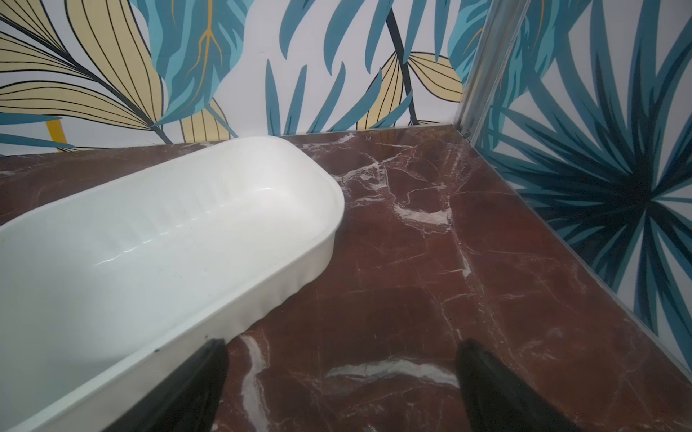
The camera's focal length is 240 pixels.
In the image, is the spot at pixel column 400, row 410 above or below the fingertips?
Below.
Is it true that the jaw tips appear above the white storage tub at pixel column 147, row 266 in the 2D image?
No.
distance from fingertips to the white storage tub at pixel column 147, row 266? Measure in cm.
23.3 cm.
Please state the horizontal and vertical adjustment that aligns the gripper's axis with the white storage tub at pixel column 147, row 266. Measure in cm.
Left 18.8 cm and down 6.0 cm.
